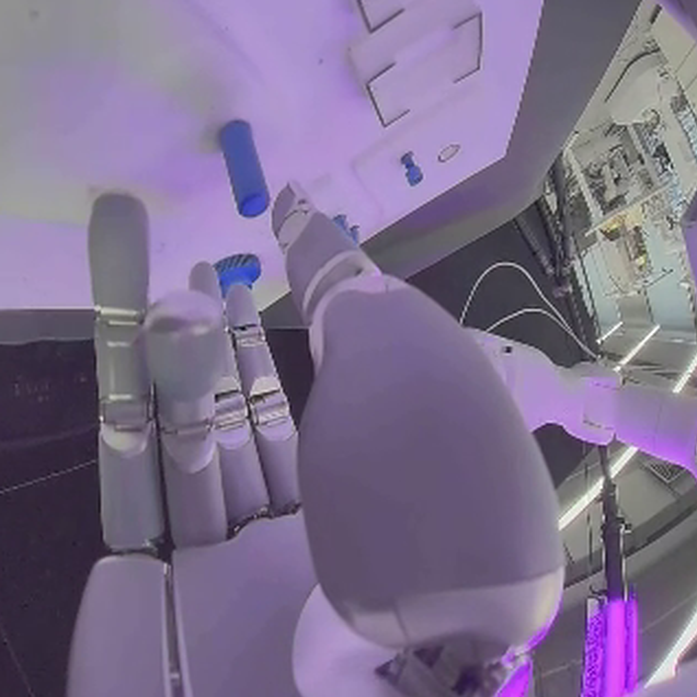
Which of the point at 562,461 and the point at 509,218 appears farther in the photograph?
the point at 562,461

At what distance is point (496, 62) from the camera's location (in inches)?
6.18

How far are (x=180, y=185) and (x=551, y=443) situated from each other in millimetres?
1270

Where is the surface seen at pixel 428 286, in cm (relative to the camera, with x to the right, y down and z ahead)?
(21.7, -13.4, 77.8)

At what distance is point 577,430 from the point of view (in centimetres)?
42.3

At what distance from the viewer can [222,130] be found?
0.404 feet

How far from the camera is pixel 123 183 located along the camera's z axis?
121mm

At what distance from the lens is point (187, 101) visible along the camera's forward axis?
10.5cm

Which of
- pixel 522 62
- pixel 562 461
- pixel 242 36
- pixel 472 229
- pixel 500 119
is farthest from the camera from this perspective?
pixel 562 461

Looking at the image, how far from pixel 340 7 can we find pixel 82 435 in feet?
2.64

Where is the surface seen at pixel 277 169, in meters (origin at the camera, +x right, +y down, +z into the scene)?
(-0.047, -0.097, 0.181)

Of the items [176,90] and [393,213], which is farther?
[393,213]

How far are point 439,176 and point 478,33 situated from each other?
18.1 centimetres

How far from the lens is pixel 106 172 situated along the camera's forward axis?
0.11 meters

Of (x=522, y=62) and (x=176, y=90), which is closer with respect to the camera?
(x=176, y=90)

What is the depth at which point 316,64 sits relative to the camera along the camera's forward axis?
0.398ft

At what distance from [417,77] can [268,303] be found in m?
0.35

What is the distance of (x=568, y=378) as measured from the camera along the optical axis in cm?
41.6

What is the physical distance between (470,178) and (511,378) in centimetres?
22.5

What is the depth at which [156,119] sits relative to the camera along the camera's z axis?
0.10 m

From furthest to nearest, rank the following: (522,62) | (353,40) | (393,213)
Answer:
(393,213), (522,62), (353,40)

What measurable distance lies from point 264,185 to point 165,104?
58 millimetres

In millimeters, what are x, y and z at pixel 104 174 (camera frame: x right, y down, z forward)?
(-125, -72, 109)
